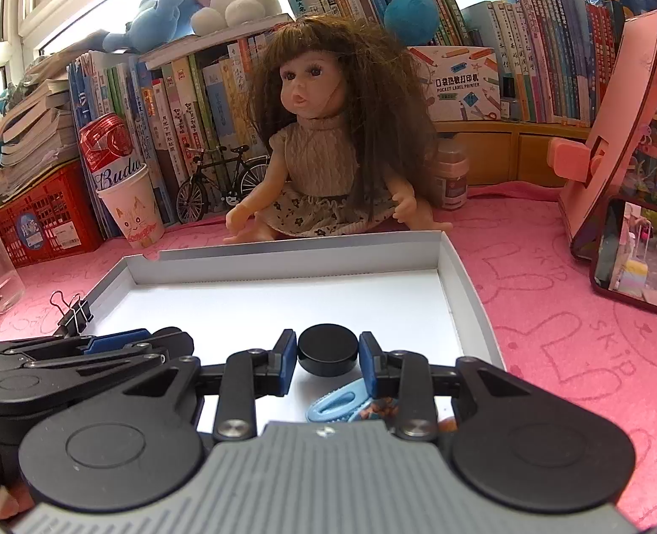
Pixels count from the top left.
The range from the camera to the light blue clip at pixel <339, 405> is 14.5 centimeters.
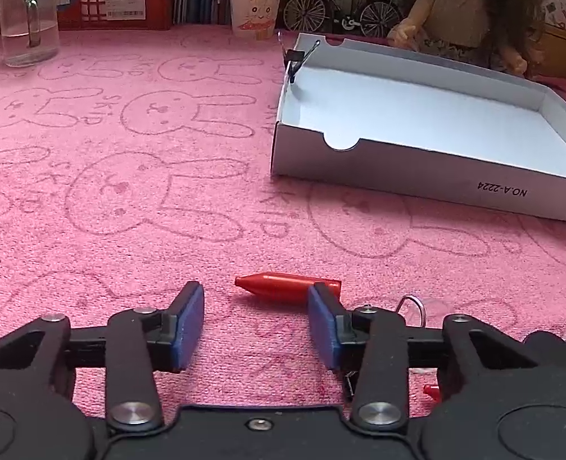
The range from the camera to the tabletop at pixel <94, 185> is 22.9 centimeters.
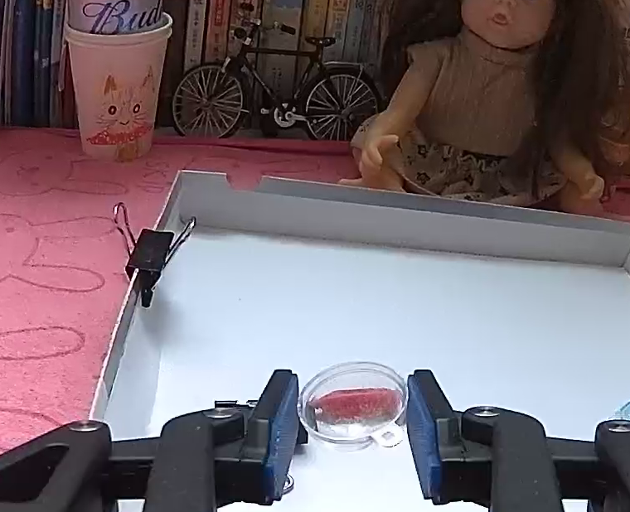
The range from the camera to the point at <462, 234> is 36.7 centimeters.
